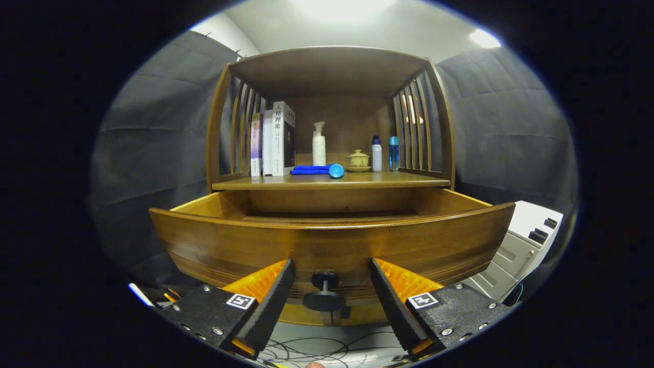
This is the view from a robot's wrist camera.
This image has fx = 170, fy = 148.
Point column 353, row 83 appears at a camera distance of 0.472 m.
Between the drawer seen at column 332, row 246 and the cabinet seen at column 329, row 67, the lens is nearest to the drawer.
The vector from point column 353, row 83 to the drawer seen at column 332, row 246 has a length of 0.598 m.
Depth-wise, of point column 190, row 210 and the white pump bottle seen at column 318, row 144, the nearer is point column 190, row 210.
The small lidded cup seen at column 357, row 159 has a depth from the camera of 0.525 m.
